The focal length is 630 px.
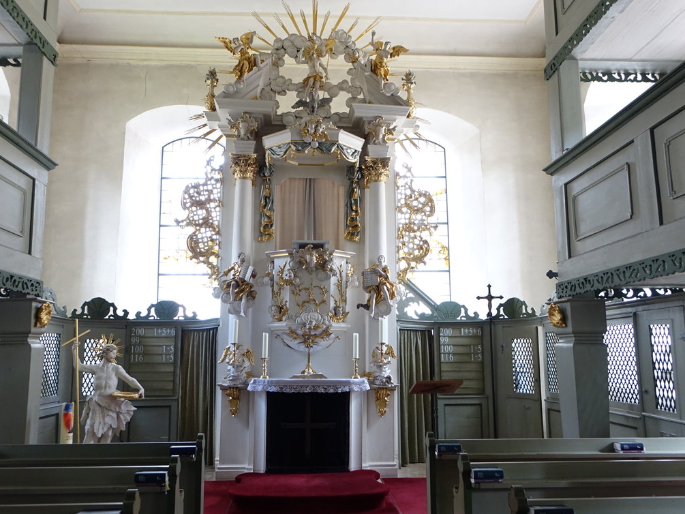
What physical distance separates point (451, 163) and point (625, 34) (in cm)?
653

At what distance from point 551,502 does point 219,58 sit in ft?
32.0

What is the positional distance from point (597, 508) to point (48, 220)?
31.7 feet

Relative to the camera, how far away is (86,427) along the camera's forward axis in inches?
290

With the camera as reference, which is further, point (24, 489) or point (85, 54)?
point (85, 54)

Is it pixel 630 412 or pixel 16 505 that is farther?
pixel 630 412

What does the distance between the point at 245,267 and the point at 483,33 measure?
21.1 feet

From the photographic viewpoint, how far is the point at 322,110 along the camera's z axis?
7.94 meters

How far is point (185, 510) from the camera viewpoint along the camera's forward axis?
182 inches

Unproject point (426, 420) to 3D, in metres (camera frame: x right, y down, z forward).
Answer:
(1.26, 2.46, 9.53)

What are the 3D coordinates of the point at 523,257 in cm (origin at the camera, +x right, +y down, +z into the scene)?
(313, 0, 1100)

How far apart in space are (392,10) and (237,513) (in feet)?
27.2

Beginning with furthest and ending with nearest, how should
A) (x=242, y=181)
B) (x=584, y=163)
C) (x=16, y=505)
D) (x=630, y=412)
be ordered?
(x=242, y=181), (x=630, y=412), (x=584, y=163), (x=16, y=505)

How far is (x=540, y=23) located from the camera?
35.6 feet

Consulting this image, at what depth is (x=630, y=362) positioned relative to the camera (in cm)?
700

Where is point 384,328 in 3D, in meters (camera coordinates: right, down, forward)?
(0.54, 0.93, 8.15)

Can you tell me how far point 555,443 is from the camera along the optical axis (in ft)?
15.7

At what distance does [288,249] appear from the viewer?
8.04 m

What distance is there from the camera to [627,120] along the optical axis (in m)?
4.57

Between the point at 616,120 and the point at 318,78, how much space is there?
4.25m

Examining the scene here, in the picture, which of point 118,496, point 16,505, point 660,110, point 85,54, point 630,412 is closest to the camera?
point 16,505

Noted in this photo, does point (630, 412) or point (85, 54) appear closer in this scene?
point (630, 412)

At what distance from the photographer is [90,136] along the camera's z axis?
1073 cm
